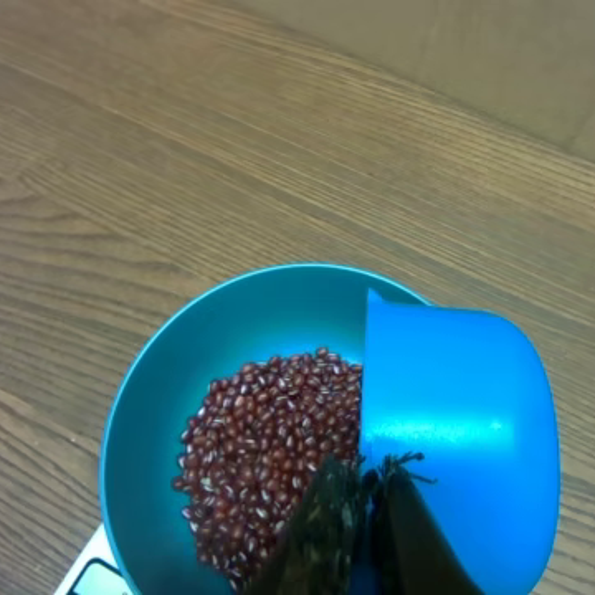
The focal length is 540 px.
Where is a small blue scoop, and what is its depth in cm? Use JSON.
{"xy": [456, 390], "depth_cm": 12.0}
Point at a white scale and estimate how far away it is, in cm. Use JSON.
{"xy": [96, 559], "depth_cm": 26.3}
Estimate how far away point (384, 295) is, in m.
0.26
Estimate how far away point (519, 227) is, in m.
0.42
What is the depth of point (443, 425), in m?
0.12
